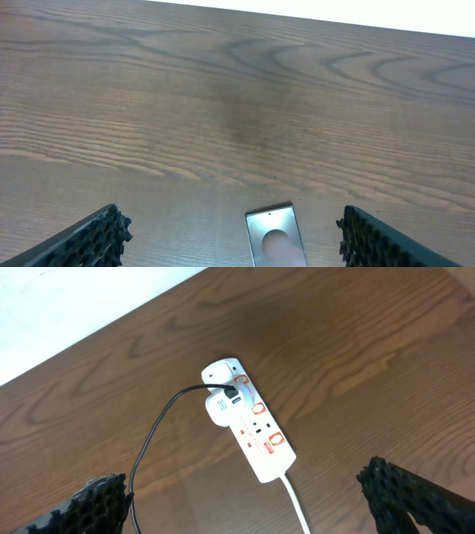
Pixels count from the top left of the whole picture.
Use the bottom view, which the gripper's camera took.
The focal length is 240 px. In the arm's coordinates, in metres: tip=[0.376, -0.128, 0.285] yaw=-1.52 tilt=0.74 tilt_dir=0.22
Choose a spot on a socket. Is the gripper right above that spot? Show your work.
Socket: at (255, 431)
Going straight down, the gripper lands at: (265, 478)
Error right in the image ≈ -0.012 m
Error up in the image ≈ 0.067 m
Image right, in the arm's axes = (cos(yaw), sin(yaw)) = (cos(-1.52), sin(-1.52)) = (0.051, -0.999)
Image up, in the arm's axes = (-sin(yaw), cos(yaw)) = (0.999, 0.051)
Move = error right · image right + error up · image up = -0.012 · (0.051, -0.999) + 0.067 · (0.999, 0.051) = (0.066, 0.015) m
New position = tip + move = (0.376, -0.128) + (0.066, 0.015) = (0.442, -0.113) m
Distance to move = √(0.066² + 0.015²) = 0.068 m
Lined up (within 0.02 m)? 0.068 ≥ 0.02, so no
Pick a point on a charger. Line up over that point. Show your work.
Charger: at (154, 428)
Going straight down, the gripper lands at: (265, 478)
Error right in the image ≈ -0.188 m
Error up in the image ≈ 0.081 m
Image right, in the arm's axes = (cos(yaw), sin(yaw)) = (cos(-1.52), sin(-1.52)) = (0.051, -0.999)
Image up, in the arm's axes = (-sin(yaw), cos(yaw)) = (0.999, 0.051)
Move = error right · image right + error up · image up = -0.188 · (0.051, -0.999) + 0.081 · (0.999, 0.051) = (0.071, 0.192) m
New position = tip + move = (0.376, -0.128) + (0.071, 0.192) = (0.447, 0.064) m
Distance to move = √(0.071² + 0.192²) = 0.205 m
Lined up before the move (within 0.02 m)? 0.205 ≥ 0.02, so no
